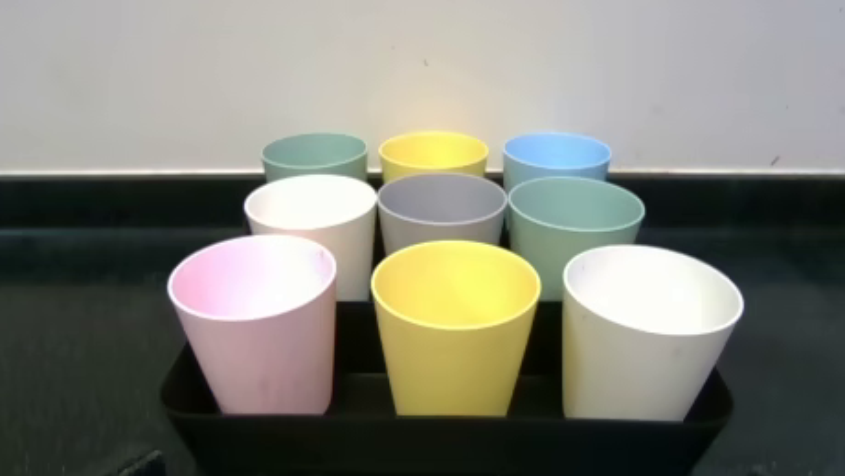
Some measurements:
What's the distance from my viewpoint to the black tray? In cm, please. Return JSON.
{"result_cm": 27.6}

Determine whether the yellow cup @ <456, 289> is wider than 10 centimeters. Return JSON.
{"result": false}

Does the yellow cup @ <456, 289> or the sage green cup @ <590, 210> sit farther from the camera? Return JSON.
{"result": "sage green cup"}

